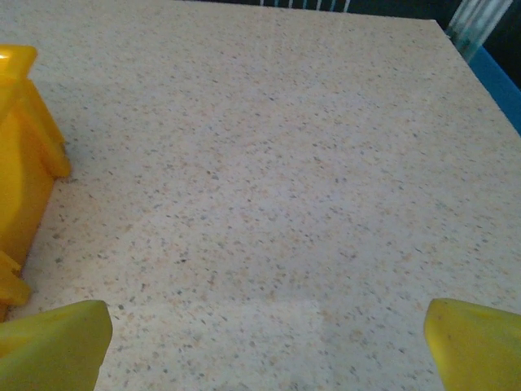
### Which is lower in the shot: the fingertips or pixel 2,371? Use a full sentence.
In the shot, pixel 2,371 appears lower than the fingertips.

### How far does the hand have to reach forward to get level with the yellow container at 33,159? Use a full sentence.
The yellow container at 33,159 lies ahead of the gripper tips, along the gripper axis, by 11.2 centimeters.

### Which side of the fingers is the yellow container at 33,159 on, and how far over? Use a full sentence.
The left-right offset of the yellow container at 33,159 with respect to the end effector is 13.9 centimeters to the left.

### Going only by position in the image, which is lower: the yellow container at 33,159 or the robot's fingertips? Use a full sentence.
In the image, the robot's fingertips appear lower than the yellow container at 33,159.

